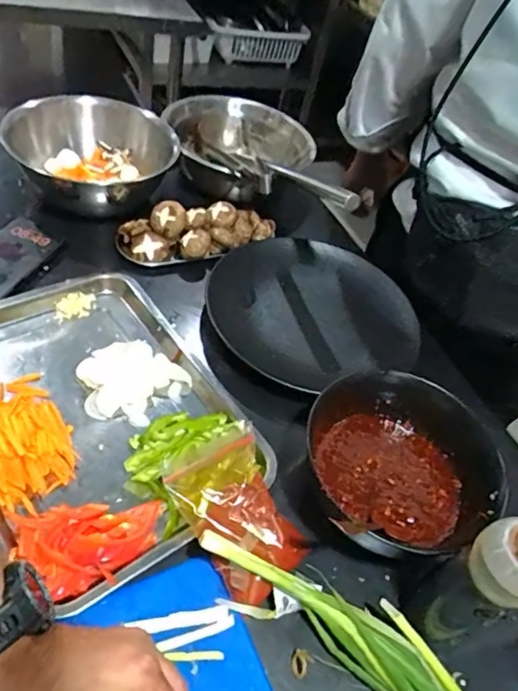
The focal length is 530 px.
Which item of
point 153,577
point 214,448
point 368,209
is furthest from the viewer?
point 368,209

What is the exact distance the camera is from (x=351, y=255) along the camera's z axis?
2.492 ft

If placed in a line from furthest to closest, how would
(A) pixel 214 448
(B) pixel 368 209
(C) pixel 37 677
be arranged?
(B) pixel 368 209, (A) pixel 214 448, (C) pixel 37 677

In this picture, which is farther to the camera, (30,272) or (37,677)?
(30,272)

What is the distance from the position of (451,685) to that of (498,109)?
0.611m

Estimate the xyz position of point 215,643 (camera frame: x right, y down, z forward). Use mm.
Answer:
(-34, 238, 419)

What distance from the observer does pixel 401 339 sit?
68.3 centimetres

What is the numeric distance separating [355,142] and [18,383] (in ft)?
2.047

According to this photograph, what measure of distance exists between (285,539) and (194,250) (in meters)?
0.398

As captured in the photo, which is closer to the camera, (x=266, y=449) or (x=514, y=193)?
(x=266, y=449)

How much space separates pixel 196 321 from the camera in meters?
0.667

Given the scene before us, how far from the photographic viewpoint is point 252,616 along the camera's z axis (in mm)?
434

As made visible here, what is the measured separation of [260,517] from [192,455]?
0.088 meters

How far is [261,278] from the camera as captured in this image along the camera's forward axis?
0.712 m

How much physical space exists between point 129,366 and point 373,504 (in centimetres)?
29.4

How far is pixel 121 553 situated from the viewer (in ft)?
1.477

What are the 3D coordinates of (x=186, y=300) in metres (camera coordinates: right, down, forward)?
(-0.094, -0.058, 0.681)

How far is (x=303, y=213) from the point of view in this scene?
939 millimetres

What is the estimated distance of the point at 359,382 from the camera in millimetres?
579

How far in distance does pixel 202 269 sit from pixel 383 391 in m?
0.297

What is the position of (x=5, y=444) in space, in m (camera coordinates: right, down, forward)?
(-0.226, 0.088, 0.469)

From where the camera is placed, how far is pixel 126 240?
70.0 cm

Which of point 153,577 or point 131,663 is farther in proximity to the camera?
point 153,577
